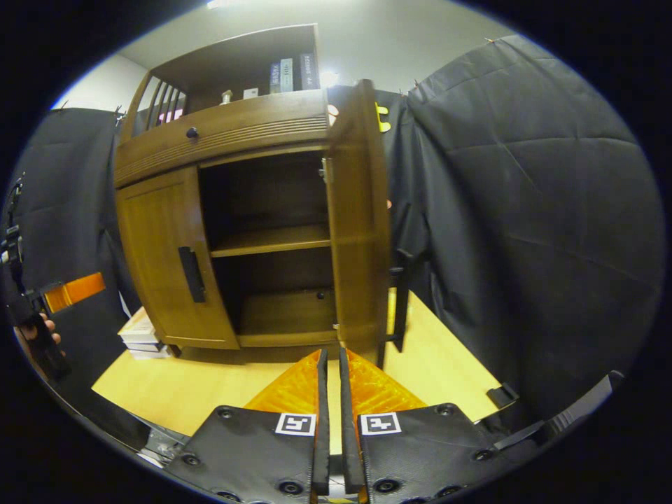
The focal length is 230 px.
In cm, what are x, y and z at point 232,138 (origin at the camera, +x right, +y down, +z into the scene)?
(-20.7, -26.4, 36.5)

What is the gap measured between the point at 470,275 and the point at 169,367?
125.1cm

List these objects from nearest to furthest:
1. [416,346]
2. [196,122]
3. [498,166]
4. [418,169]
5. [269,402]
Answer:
[269,402] → [196,122] → [416,346] → [498,166] → [418,169]

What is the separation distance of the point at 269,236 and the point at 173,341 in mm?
426

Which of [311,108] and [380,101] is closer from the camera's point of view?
[311,108]

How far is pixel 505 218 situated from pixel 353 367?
3.305ft

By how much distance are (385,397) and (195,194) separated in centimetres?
48.3

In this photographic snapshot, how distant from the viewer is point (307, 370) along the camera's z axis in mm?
105

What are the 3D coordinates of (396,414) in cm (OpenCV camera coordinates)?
(2.3, 6.9, 6.1)

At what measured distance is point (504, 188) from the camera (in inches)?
29.09

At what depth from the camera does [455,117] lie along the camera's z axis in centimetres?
82.2

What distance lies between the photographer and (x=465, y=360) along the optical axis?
0.451 meters

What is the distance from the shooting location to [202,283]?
0.422m

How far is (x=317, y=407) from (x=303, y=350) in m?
0.575

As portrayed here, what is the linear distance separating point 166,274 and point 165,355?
0.330 m

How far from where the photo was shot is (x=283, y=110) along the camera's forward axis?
0.353 meters

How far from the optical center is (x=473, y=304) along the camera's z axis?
90.1 centimetres

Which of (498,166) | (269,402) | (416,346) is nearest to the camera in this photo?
(269,402)

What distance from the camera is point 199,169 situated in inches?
14.98

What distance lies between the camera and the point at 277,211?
704 mm

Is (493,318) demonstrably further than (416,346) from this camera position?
Yes

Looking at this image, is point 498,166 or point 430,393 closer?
point 430,393

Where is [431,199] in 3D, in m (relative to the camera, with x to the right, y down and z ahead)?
(0.468, -0.295, 1.000)
